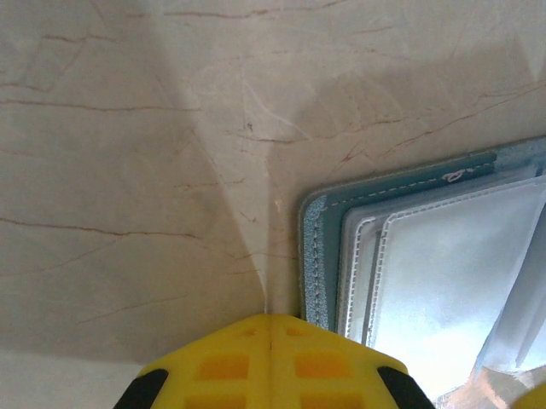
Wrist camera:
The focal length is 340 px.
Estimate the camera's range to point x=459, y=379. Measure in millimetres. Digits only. 135
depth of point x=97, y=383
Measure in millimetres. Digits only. 82
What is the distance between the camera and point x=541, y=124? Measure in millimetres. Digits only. 95
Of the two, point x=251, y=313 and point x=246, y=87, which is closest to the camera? point x=246, y=87
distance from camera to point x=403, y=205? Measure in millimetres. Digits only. 80
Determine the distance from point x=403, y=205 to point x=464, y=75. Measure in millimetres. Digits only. 34
